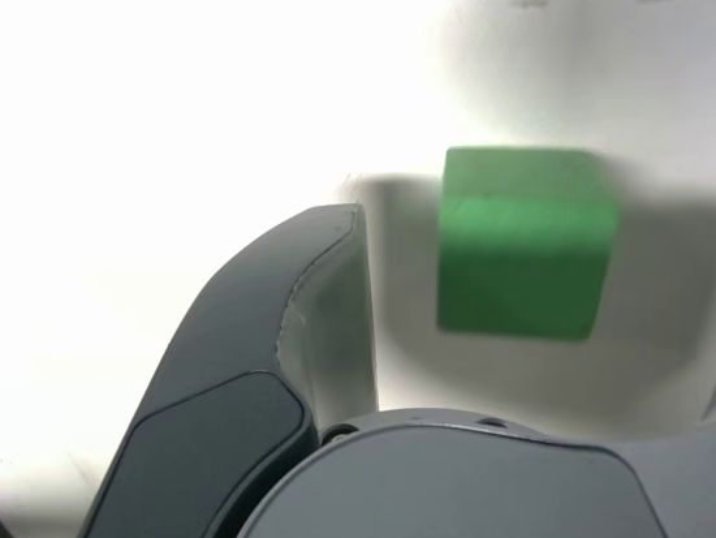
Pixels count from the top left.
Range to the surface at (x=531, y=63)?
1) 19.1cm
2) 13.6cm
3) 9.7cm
2
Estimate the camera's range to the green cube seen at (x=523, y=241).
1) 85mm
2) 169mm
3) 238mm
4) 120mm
4
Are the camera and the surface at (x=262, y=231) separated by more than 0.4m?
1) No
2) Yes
1
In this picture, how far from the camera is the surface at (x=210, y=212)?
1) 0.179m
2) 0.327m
1
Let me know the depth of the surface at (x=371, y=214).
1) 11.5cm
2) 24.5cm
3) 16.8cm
3
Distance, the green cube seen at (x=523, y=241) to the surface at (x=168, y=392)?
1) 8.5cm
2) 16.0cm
1
